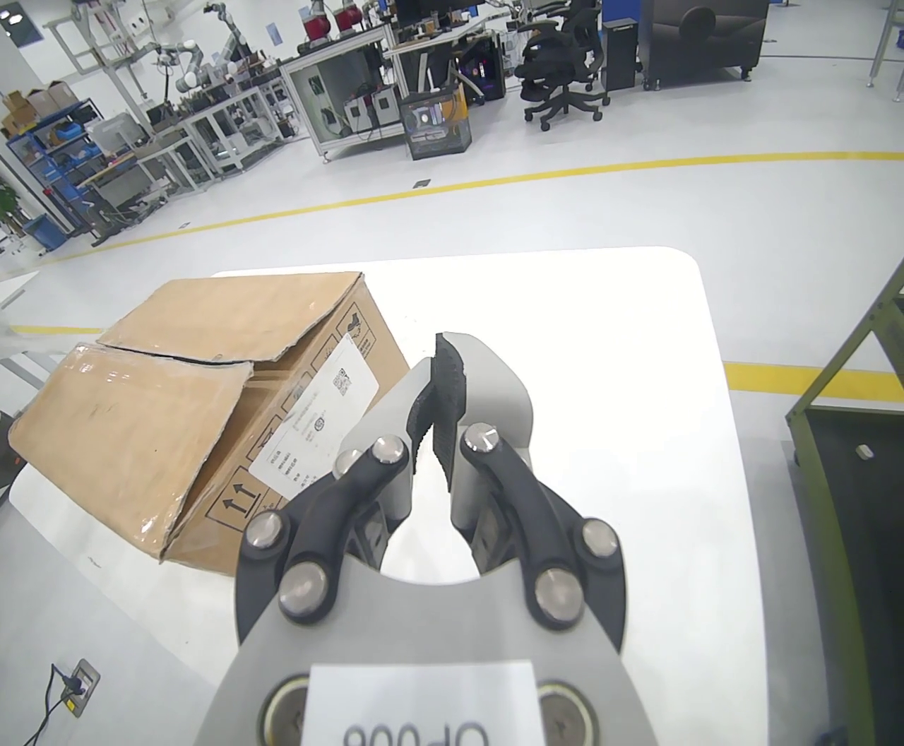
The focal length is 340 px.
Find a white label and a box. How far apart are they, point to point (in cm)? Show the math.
White label: pixel (302, 449), depth ≈ 25.2 cm
Box: pixel (152, 423), depth ≈ 23.1 cm
Difference across the image ≈ 10.1 cm
Depth difference = 25.2 − 23.1 = 2.1 cm
Straight-line distance = √(difference across the image² + depth difference²) = √(10.1² + 2.1²) = 10.3 cm
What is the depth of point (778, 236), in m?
1.193
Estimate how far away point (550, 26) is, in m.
2.031
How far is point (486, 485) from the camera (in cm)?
8.1
